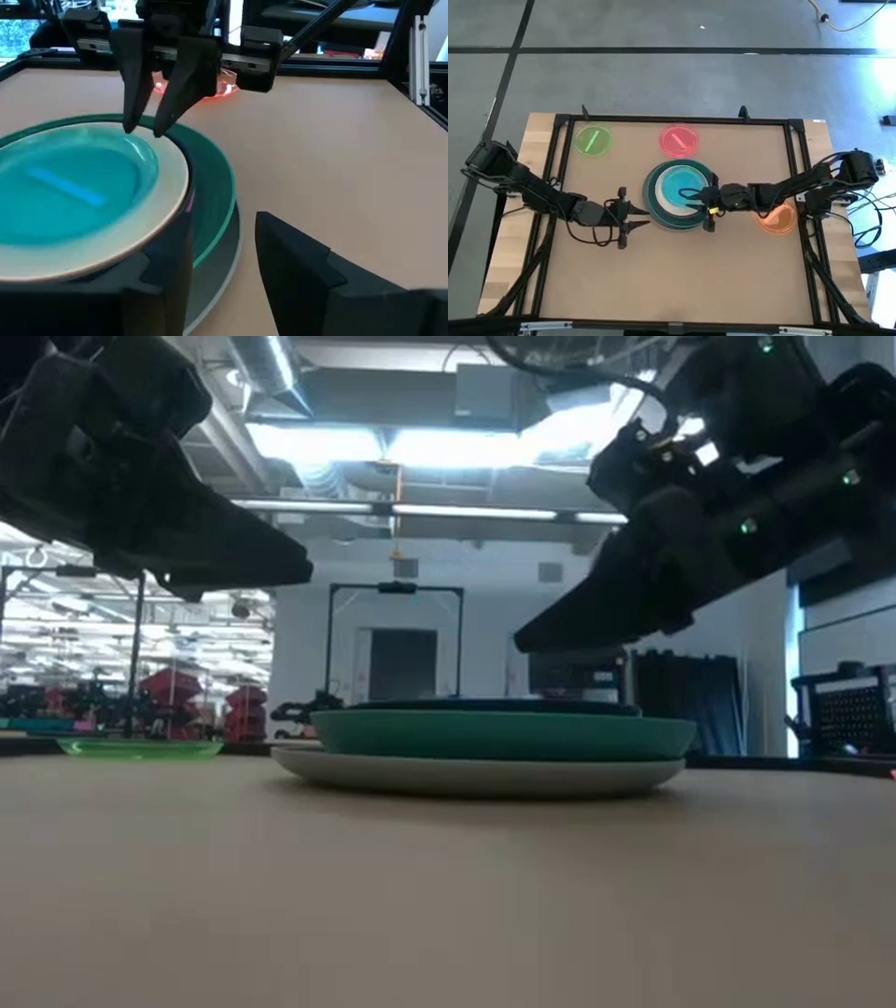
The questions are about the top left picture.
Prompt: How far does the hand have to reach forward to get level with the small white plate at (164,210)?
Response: 90 millimeters.

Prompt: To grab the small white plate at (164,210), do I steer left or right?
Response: I'm going with left.

